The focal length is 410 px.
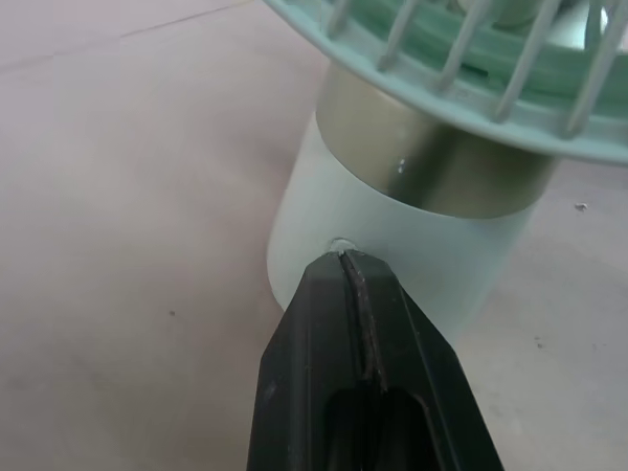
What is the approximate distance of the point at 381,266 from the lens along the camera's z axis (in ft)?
0.276

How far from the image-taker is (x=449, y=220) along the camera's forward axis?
0.097m

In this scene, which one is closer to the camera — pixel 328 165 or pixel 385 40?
pixel 385 40

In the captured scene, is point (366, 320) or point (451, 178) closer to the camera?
point (366, 320)

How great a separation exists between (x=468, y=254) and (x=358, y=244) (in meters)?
0.027

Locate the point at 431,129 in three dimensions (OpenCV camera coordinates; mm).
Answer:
(24, -22, 84)

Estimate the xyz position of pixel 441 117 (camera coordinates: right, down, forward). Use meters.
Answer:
(0.021, -0.020, 0.069)

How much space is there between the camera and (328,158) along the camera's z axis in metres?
0.107

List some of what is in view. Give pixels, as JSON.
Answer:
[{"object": "small round button", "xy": [341, 243]}]

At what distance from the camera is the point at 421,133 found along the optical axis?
8.5 cm

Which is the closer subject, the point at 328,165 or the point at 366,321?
the point at 366,321

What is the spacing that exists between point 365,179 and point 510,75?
3.9cm

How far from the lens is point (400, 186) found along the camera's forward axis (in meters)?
0.095

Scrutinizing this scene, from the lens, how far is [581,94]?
66 mm

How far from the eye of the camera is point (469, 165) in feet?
0.290

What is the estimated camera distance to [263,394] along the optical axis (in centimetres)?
6.0

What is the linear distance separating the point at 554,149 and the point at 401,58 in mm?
30

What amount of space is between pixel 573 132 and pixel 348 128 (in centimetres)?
4.8
